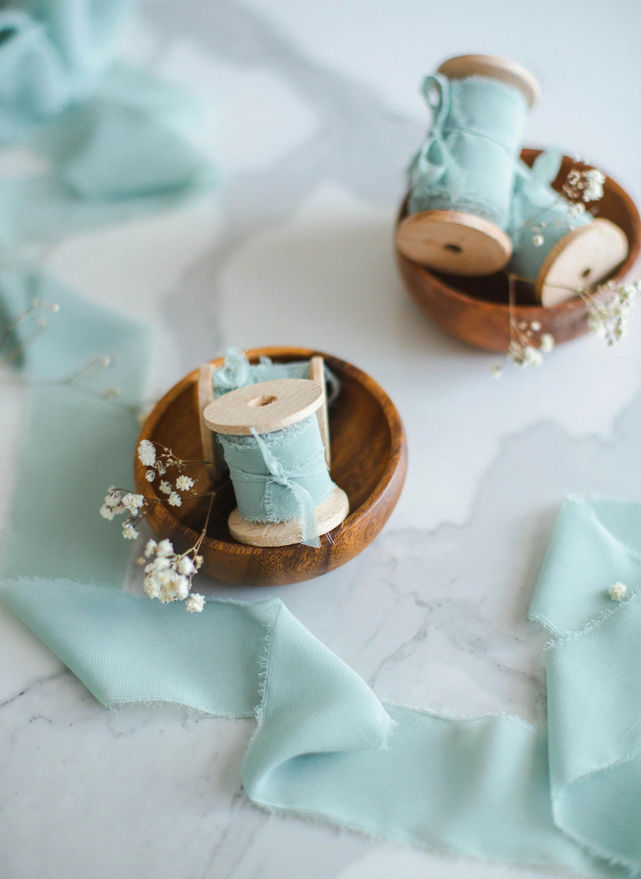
(1) Which of the wooden spool end cap at (289, 528) and the surface at (548, 207) is the camera farther from?
1. the wooden spool end cap at (289, 528) 2. the surface at (548, 207)
Solution: 2. the surface at (548, 207)
(2) Between the surface at (548, 207) and the dried baby's breath sprig at (162, 554), what's the distance?
1. 25.6 cm 2. 14.5 cm
Solution: 1. 25.6 cm
(3) What depth does the camera see the dried baby's breath sprig at (162, 554) at?
1. 39.3 cm 2. 72.8 cm 3. 21.2 cm
Solution: 1. 39.3 cm
(4) Estimate how far from the lens the surface at (584, 707) is.
1. 39.9 cm 2. 124.6 cm 3. 22.6 cm 4. 70.5 cm
Solution: 1. 39.9 cm
(5) What's the camera's distance to the surface at (499, 518)?
1. 4.5 cm 2. 47.0 cm 3. 21.5 cm 4. 9.9 cm
Solution: 2. 47.0 cm
(6) Could you estimate how far the surface at (119, 639) is from the camera?
1. 80.5 cm 2. 150.8 cm 3. 42.9 cm 4. 282.8 cm
Solution: 3. 42.9 cm
